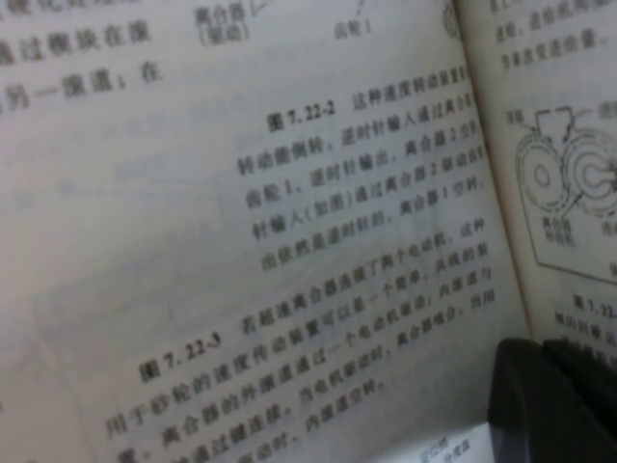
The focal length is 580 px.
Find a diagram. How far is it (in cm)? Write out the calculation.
Location: (566, 159)
Opposite edges: (566, 107), (566, 270)
Apparent size = 270 - 107 = 163 px
True size ≈ 3.1 cm
Depth = focal length × true size / apparent size = 580 × 3.1 / 163 = 11.0 cm
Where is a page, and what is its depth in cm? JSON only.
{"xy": [255, 269], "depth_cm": 9.1}
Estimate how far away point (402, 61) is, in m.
0.105
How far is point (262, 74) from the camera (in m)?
0.090
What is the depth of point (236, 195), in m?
0.089
